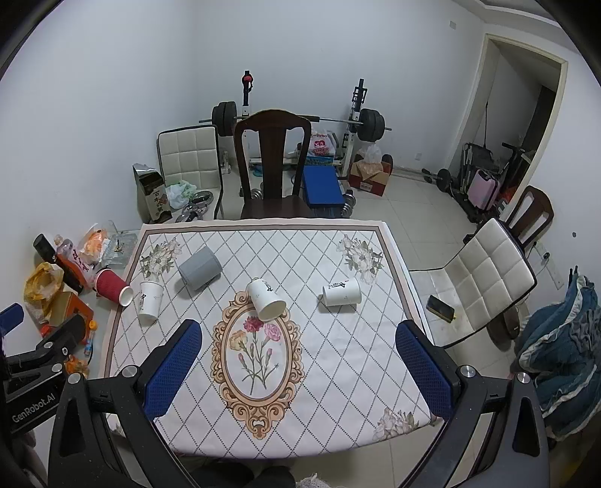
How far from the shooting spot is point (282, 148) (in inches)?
46.61

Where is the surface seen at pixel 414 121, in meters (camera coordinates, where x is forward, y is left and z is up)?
(2.038, -1.311, 1.500)

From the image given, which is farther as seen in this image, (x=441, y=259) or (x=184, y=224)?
(x=441, y=259)

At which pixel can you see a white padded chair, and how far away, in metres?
(485,285), 0.800 metres

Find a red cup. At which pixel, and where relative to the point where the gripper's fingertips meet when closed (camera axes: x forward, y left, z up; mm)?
(113, 288), offset (347, 508, -58)

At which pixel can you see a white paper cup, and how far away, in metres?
(266, 298), 0.511 metres

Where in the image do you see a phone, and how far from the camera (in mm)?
(440, 307), 911 mm

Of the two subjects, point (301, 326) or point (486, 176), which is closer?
point (301, 326)

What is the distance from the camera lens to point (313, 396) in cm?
43.2

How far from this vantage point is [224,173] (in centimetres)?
218.1

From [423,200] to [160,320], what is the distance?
2623 millimetres

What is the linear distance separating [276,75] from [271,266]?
189.5 cm

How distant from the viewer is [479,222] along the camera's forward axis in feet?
6.899

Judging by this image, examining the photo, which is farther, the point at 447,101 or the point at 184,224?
the point at 447,101

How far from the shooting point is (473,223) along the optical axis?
215.2 centimetres

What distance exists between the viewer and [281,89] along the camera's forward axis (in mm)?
1719

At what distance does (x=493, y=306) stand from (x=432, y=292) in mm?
329

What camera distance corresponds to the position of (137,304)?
526 mm

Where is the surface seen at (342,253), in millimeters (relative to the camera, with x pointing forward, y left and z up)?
(701, -136, 1)

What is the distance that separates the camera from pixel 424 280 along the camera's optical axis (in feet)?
3.358

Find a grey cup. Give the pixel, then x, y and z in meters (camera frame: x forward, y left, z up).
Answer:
(200, 268), at (0.545, 0.247, -0.037)

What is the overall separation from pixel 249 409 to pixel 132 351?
1.099ft
